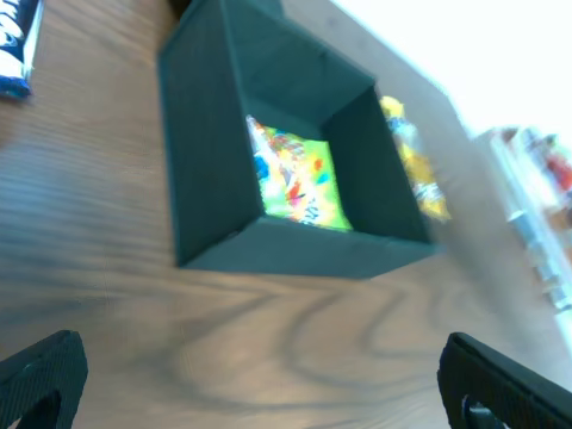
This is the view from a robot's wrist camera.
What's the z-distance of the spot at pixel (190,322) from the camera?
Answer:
Depth: 22.5 cm.
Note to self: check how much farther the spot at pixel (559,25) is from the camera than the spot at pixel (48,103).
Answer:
The spot at pixel (559,25) is farther by 76.2 cm.
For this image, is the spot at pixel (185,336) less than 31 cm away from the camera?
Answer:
Yes.
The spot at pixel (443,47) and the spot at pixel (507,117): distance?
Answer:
Close to 43.5 cm.
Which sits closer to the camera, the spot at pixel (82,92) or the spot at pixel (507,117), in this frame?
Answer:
The spot at pixel (82,92) is in front.
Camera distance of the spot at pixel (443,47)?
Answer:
92.5 cm.
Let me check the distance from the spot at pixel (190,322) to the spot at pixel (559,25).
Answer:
Somewhere around 116.4 cm.
